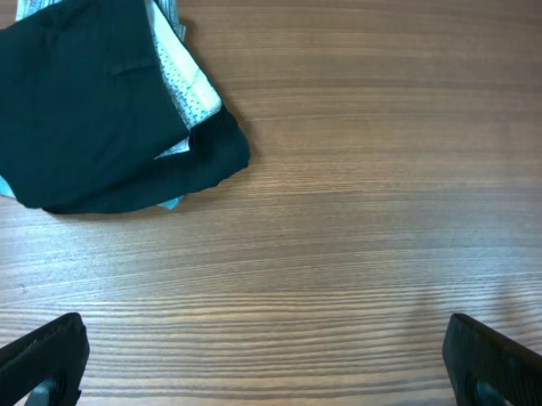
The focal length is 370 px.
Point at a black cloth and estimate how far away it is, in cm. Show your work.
Position in the image: (56, 99)
Opposite edges: (18, 22), (156, 204)
Size in the image = sqrt((156 - 18)^2 + (204 - 22)^2) = 228 px
Real size: about 23.8 cm
Depth = focal length * real size / size in the image = 370 * 23.8 / 228 = 38.6 cm
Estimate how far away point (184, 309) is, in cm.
42.2
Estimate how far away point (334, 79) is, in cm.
51.9
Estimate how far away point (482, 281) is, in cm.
47.1
